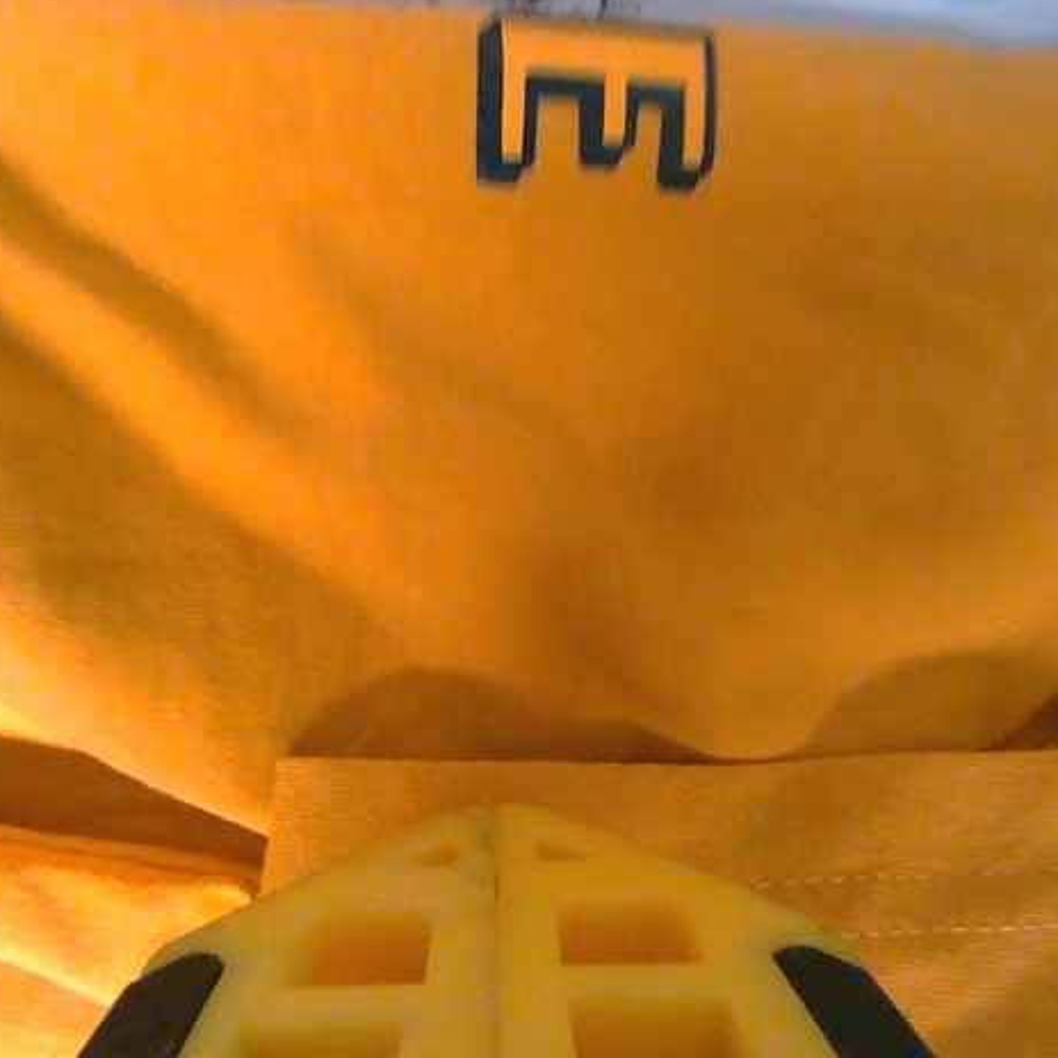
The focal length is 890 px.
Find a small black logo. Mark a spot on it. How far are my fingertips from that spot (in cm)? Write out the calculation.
Where the fingertips would meet: pixel (494, 849), depth ~ 9.3 cm
Small black logo: pixel (621, 71), depth ~ 9.3 cm
Forward = object depth - fingertip depth = 9.3 - 9.3 = 0.0 cm
Right of the fingertips ~ 1.3 cm
Down from the fingertips ~ -8.2 cm
Straight-line distance = sqrt(forward**2 + right**2 + down**2) = sqrt(0.0**2 + 1.3**2 + (-8.2)**2) = 8.3 cm
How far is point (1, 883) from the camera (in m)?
0.11
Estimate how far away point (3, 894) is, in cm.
10.6
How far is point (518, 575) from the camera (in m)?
0.11
